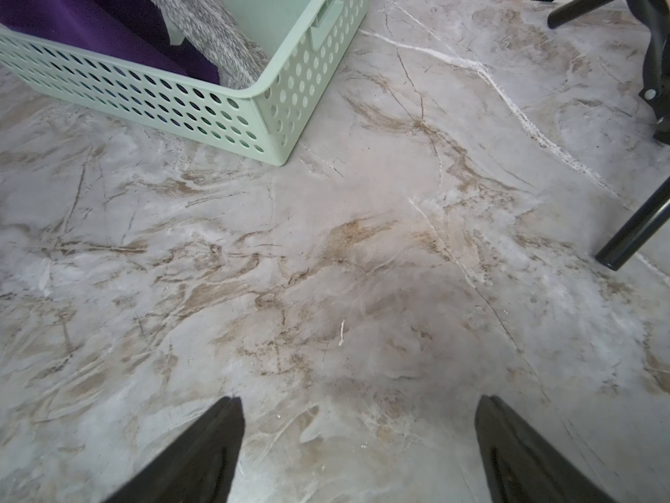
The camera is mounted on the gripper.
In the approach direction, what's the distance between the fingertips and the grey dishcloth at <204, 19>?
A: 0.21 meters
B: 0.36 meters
A
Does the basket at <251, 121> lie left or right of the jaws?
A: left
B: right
A
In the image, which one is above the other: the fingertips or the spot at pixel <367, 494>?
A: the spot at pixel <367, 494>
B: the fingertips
B
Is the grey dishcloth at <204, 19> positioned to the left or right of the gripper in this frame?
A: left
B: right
A
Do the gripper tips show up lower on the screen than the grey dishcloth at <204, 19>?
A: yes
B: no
A
